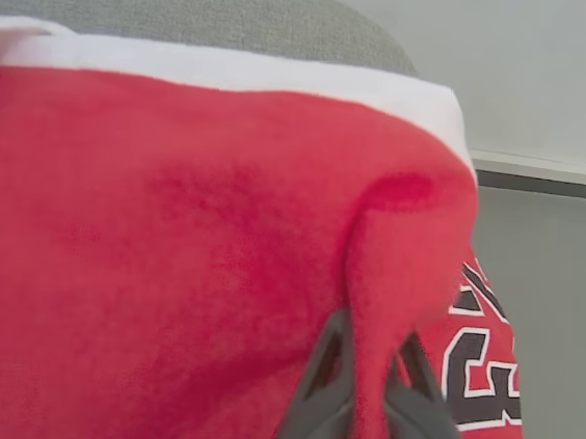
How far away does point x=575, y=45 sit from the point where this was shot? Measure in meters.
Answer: 0.42 m
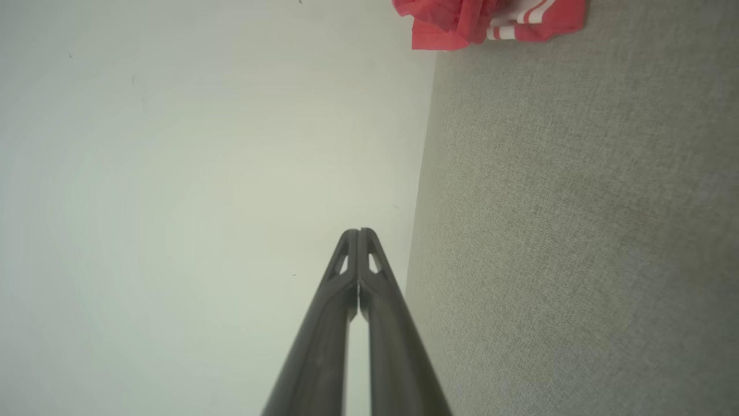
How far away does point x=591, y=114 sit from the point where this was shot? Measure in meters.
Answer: 0.15 m
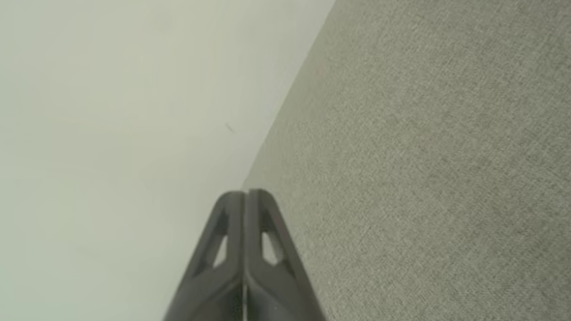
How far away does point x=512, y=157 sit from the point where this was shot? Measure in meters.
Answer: 0.21 m
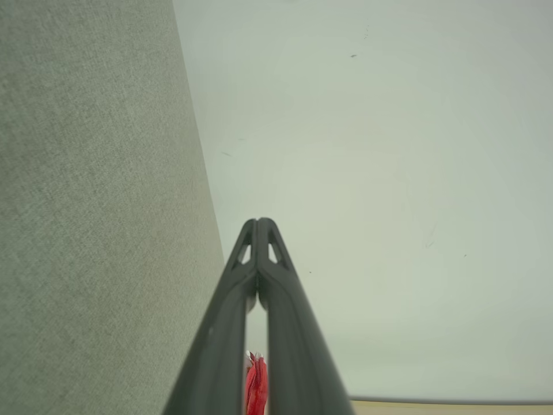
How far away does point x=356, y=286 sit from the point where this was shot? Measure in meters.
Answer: 0.74 m
